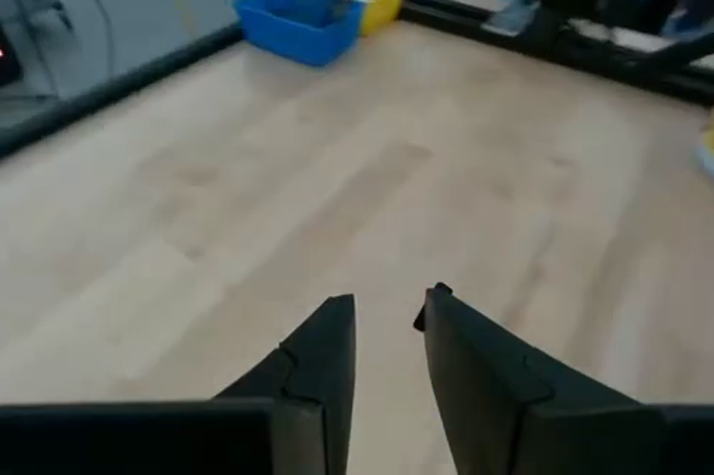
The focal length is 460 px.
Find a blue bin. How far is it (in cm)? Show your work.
Pixel: (278, 34)
Opposite edges: (234, 3), (355, 39)
Size in the image = sqrt((355 - 234)**2 + (39 - 3)**2) = 126 px
Physical size ~ 17.1 cm
Distance = focal length * physical size / size in the image = 460 * 17.1 / 126 = 62.4 cm
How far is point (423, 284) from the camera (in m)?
0.37
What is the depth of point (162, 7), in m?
2.81
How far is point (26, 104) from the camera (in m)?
2.05
